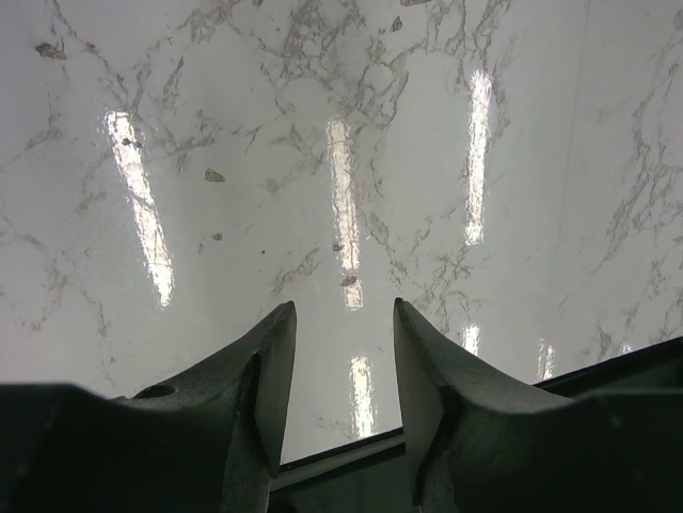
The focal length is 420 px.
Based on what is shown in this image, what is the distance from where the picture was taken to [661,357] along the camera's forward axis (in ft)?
1.376

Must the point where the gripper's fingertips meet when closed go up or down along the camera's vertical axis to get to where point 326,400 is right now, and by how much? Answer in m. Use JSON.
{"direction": "down", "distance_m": 0.083}

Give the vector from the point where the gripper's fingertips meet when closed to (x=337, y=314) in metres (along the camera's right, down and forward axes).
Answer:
(-0.005, 0.019, 0.128)

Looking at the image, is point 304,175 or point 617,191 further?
point 617,191

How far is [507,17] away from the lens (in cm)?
24.2

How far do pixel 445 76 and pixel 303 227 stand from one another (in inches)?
4.75

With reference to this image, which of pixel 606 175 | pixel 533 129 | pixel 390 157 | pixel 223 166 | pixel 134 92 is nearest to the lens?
pixel 134 92

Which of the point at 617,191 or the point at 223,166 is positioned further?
the point at 617,191

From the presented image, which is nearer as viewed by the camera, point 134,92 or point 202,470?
point 202,470

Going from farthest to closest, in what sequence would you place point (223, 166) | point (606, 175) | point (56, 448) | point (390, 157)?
point (606, 175), point (390, 157), point (223, 166), point (56, 448)

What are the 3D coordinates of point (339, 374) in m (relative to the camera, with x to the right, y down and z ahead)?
(-0.005, 0.082, 0.296)

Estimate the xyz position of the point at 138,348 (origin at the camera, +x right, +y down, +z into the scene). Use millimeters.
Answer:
(-122, 53, 242)

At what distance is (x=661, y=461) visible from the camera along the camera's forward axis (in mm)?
30

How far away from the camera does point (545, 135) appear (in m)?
0.279

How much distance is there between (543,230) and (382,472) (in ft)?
0.766

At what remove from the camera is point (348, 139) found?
9.36 inches

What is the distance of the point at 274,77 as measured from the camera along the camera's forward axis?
0.214 metres

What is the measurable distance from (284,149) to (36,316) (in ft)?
0.520

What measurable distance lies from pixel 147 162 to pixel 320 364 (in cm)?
16.6

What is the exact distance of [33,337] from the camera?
221 millimetres

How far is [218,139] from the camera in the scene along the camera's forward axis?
0.709 feet

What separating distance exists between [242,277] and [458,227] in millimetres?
145

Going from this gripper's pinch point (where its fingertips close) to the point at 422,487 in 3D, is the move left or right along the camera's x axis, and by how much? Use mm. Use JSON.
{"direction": "right", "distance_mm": 18}

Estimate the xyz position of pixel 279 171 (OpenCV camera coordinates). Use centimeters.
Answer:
(-3.8, -4.8, 23.2)

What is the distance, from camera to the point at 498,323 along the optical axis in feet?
1.077

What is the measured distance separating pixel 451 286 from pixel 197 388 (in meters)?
0.247

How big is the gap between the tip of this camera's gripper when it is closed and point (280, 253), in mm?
109
